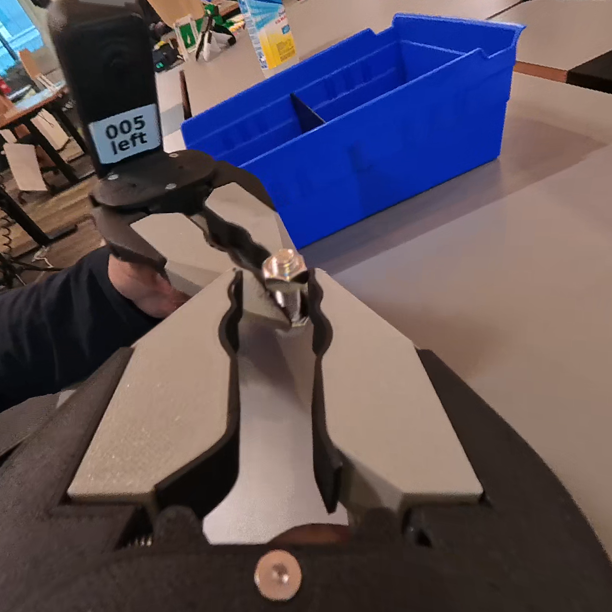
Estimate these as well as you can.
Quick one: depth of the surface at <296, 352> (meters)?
0.287m
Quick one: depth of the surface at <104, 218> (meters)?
0.199m
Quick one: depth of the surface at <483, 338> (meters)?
0.248m
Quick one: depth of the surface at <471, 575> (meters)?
0.051m
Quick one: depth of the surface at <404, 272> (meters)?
0.310m
